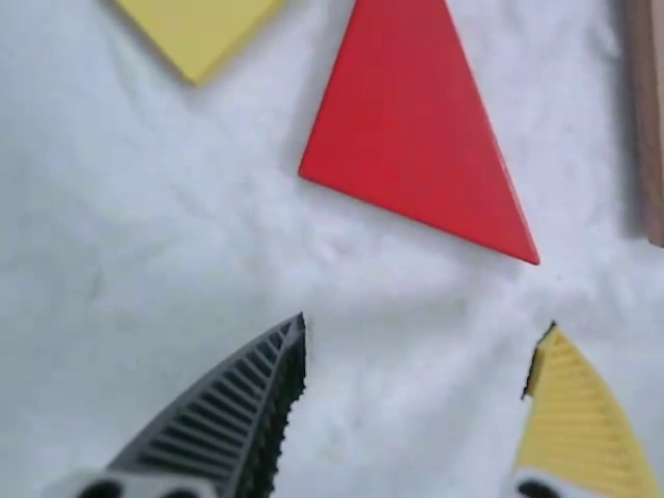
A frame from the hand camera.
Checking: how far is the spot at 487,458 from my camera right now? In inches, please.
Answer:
5.9 inches.
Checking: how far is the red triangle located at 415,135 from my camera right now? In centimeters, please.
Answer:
11.8 centimeters.
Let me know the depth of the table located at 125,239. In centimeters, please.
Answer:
13.6 centimeters.
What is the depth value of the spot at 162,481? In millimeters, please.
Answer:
76 millimeters.
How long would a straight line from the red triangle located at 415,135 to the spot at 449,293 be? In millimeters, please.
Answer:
47 millimeters.
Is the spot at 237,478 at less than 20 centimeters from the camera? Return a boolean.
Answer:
True
